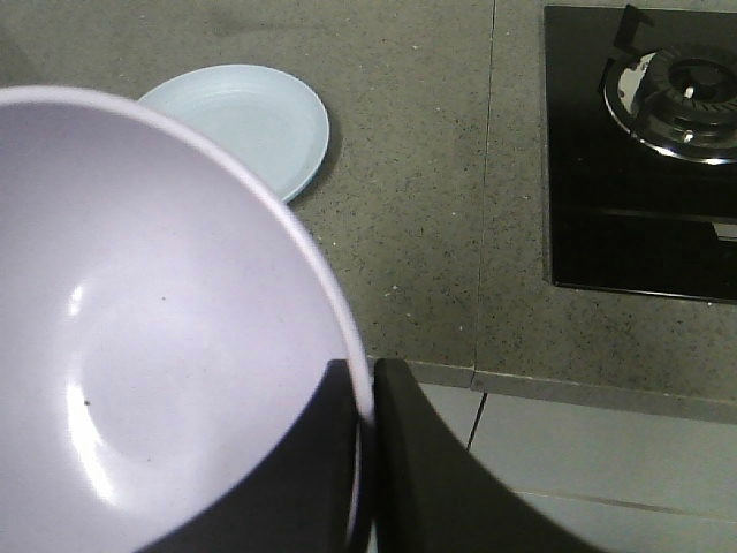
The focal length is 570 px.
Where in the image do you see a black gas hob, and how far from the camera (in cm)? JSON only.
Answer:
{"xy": [639, 151], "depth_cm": 56.0}

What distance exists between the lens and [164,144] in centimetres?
12.7

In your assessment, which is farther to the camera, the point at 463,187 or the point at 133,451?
the point at 463,187

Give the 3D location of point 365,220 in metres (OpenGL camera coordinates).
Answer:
(-0.005, 0.036, -0.535)

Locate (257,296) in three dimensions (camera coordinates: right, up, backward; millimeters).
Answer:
(-29, -10, -146)

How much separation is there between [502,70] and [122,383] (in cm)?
58.7

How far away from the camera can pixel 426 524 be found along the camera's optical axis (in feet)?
0.206

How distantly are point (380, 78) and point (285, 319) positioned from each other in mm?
554

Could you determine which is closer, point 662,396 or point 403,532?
point 403,532

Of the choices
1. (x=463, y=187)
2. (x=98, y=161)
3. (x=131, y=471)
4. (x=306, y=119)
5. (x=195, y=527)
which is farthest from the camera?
(x=306, y=119)

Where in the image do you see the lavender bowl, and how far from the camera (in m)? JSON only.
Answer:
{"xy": [151, 347], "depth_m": 0.160}

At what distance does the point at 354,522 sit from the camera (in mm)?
99

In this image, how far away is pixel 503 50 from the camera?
0.667 metres

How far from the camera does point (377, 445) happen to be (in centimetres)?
10.1

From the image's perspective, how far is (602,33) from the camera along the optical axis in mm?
664

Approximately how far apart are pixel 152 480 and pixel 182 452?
0.035 ft

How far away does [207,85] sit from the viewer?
615 millimetres

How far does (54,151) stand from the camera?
0.426 feet

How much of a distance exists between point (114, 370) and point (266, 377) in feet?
0.152
